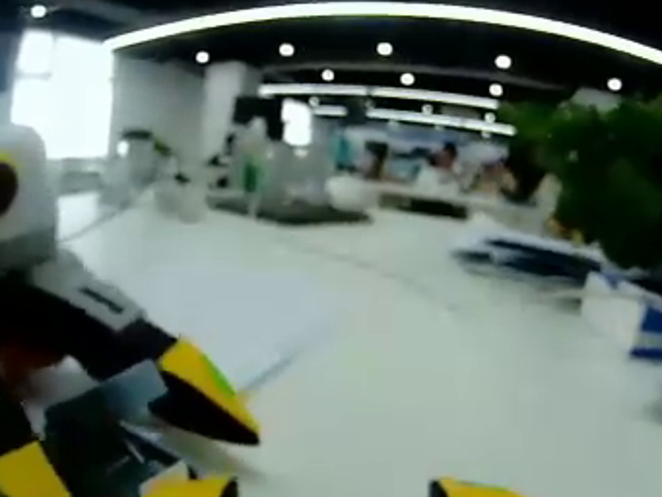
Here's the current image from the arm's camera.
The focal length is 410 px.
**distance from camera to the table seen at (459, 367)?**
246 millimetres

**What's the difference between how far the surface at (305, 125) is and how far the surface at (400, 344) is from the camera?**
5081 millimetres

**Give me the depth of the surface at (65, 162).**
4008 millimetres

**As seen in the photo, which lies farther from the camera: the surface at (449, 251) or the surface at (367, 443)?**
the surface at (449, 251)

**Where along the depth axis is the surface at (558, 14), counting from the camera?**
3161 millimetres

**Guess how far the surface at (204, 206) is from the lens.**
749 millimetres

